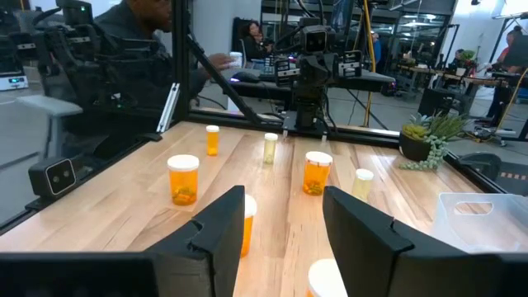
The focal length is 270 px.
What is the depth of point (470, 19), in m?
3.818
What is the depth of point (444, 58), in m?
4.006
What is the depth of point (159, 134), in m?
0.663
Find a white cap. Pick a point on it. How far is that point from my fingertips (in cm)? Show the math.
Where the fingertips would meet: at (289, 196), depth ≈ 10.9 cm
White cap: at (182, 163), depth ≈ 38.1 cm
Forward = object depth − fingertip depth = 38.1 − 10.9 = 27.2 cm
Right of the fingertips ≈ -12.5 cm
Down from the fingertips ≈ 0.1 cm
Total distance = √(forward² + right² + down²) = √(27.2² + (-12.5)² + 0.1²) = 29.9 cm
